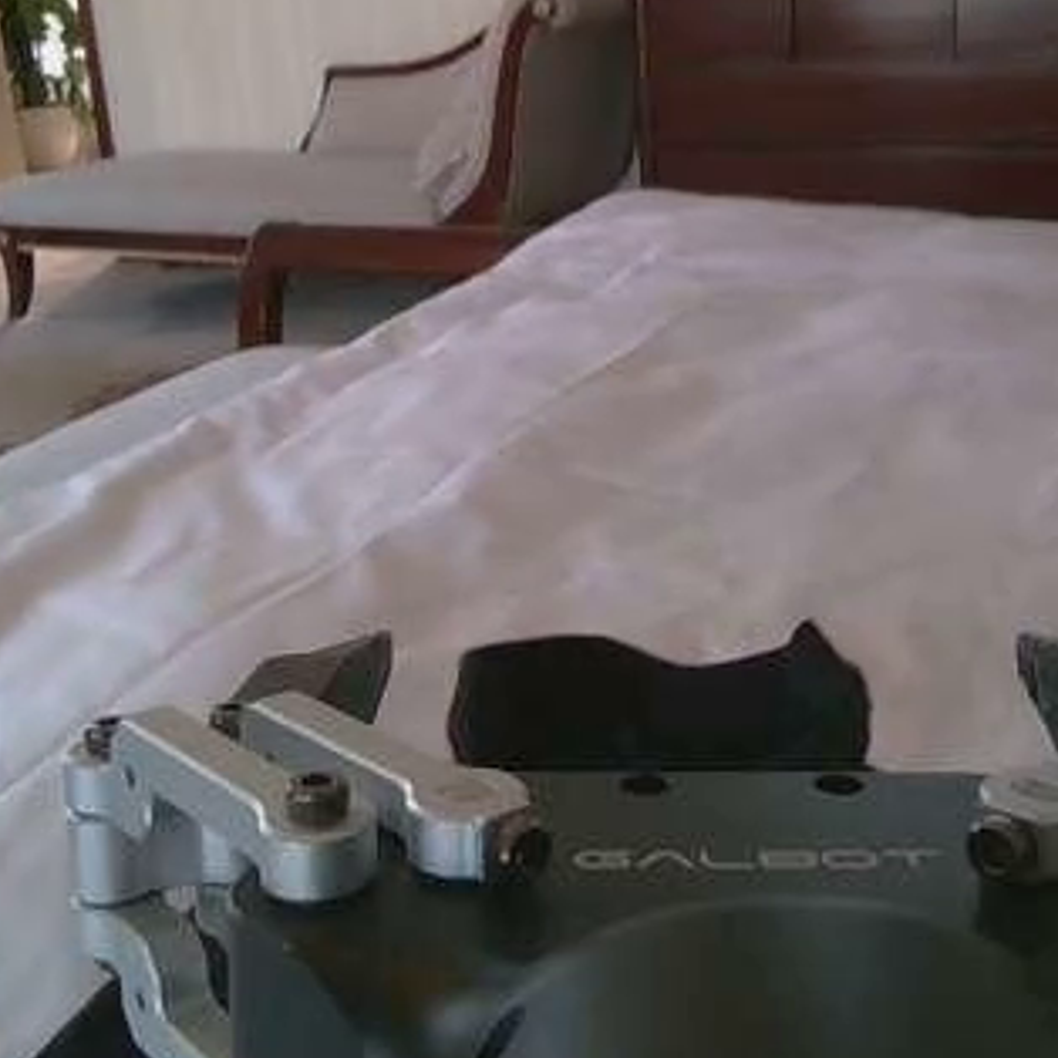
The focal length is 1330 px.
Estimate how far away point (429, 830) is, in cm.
12.9
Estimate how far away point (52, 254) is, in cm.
444.2
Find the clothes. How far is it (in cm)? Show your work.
Position in the image: (594, 702)
Edges: (452, 702), (870, 695)
Size in the image = √((870 − 452)² + (702 − 695)²) = 418 px
Actual size ≈ 13.2 cm
Distance = focal length × actual size / size in the image = 1330 × 13.2 / 418 = 42.0 cm
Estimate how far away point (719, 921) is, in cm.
11.5
